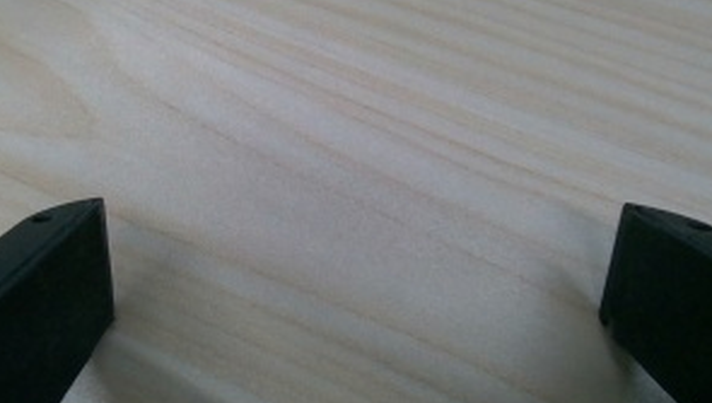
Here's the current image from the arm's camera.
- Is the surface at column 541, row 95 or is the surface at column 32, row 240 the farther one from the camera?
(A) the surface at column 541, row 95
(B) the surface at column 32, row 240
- A
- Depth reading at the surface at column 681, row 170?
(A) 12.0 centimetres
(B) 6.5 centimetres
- A
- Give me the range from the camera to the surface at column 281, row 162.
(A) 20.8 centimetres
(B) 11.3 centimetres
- B
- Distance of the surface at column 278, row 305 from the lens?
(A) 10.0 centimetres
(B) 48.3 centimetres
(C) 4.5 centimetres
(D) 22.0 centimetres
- A
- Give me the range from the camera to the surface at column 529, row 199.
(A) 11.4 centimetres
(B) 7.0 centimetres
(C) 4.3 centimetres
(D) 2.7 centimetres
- A
